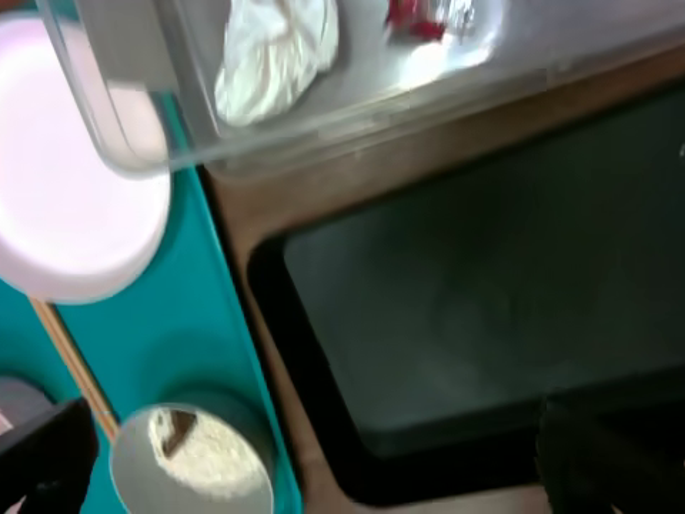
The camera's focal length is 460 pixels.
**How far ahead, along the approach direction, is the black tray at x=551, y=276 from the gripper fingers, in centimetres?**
16.7

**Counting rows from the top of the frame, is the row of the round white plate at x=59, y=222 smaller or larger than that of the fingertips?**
smaller

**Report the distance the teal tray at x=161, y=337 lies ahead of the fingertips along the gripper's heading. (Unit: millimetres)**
213

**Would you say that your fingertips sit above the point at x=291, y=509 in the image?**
yes

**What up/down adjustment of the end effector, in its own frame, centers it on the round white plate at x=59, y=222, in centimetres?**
4.4 down

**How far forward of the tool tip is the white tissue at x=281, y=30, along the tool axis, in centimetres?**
18.1

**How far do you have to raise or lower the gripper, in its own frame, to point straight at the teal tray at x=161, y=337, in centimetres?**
12.6 down

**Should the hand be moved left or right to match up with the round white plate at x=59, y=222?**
left

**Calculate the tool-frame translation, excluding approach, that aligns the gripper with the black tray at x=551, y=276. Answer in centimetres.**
13.6 to the right, then 5.1 down

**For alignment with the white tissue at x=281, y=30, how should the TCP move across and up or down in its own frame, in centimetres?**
1.7 to the left, then 7.7 up

